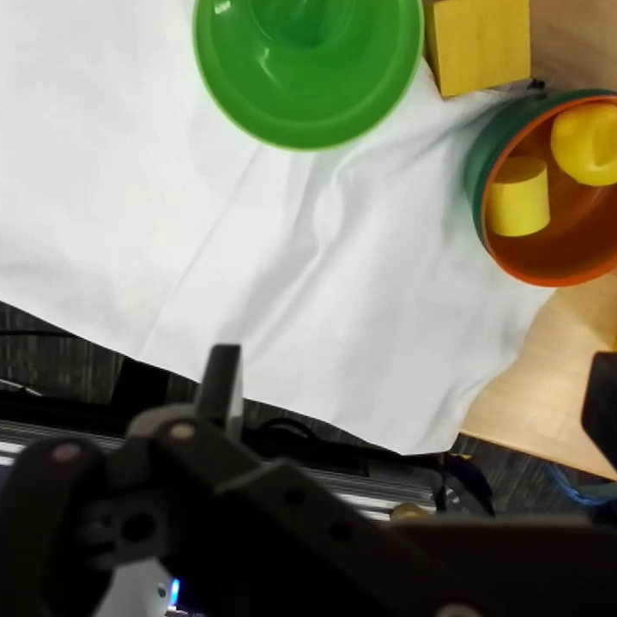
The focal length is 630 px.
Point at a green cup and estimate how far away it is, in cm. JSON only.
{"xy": [305, 60], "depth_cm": 31.2}
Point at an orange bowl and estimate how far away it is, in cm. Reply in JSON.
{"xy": [607, 219], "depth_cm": 42.7}
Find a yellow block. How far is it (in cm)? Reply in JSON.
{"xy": [477, 27], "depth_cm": 34.2}
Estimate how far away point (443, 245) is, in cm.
45.2
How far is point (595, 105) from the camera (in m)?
0.370
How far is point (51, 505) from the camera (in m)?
0.093
